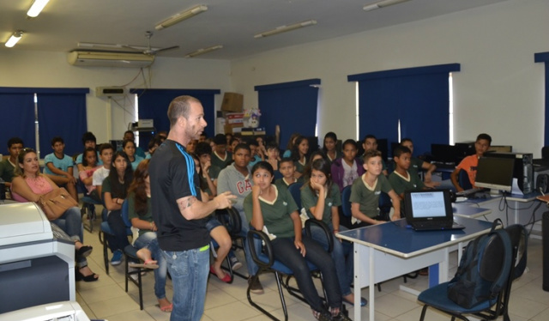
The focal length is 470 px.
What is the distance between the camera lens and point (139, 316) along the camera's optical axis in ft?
12.1

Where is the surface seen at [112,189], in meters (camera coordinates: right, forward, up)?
(-1.64, 4.79, -0.29)

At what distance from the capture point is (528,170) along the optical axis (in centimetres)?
478

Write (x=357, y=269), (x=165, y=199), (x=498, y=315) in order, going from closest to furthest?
(x=165, y=199) < (x=498, y=315) < (x=357, y=269)

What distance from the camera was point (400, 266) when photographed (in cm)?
363

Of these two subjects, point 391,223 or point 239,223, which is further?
point 239,223

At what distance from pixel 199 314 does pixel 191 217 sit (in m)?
0.57

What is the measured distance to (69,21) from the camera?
694 centimetres

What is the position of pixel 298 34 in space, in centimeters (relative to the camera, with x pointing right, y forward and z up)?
(42, 843, 225)

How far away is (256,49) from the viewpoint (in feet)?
32.8

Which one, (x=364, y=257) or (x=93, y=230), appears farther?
(x=93, y=230)

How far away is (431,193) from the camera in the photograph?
362 cm

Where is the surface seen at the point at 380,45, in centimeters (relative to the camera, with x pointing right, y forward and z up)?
(178, 792, 194)

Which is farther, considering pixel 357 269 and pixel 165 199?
pixel 357 269

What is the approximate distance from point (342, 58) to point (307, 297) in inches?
237

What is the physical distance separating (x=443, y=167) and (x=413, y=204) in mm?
3319

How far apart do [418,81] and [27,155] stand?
562cm

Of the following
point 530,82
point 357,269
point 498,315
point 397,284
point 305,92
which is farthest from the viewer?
point 305,92

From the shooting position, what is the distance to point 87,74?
996 cm

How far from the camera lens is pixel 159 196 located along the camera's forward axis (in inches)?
90.1

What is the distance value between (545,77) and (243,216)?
426cm

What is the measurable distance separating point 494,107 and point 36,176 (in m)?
5.75

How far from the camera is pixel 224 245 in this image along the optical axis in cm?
415
